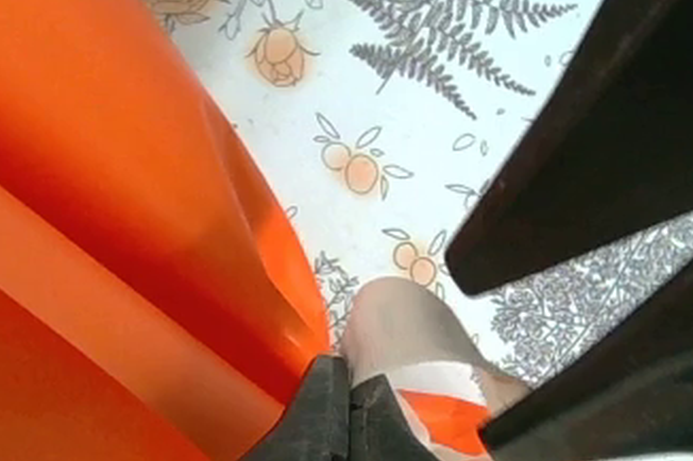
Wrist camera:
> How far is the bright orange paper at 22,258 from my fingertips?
2.3 inches
